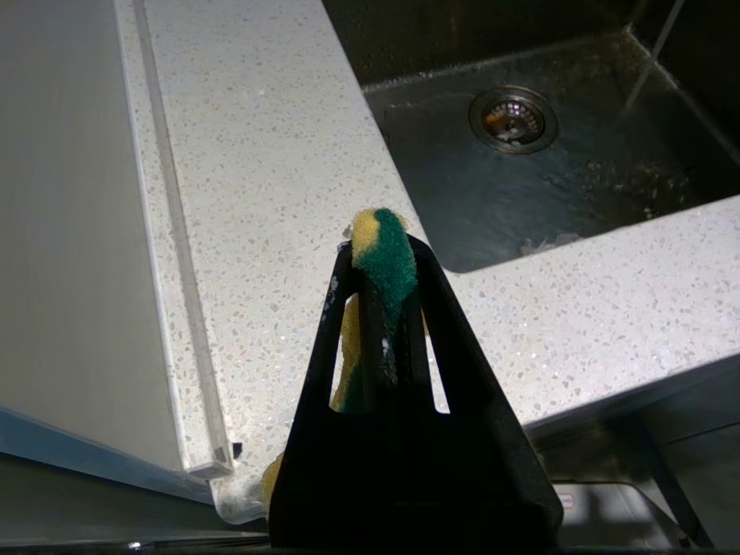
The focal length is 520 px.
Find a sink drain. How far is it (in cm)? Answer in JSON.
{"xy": [513, 121], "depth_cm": 69.9}
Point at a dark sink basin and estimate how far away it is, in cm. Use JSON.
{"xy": [499, 65], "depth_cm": 73.3}
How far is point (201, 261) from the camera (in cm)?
34.6
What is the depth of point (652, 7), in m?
0.726
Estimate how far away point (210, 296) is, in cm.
33.4
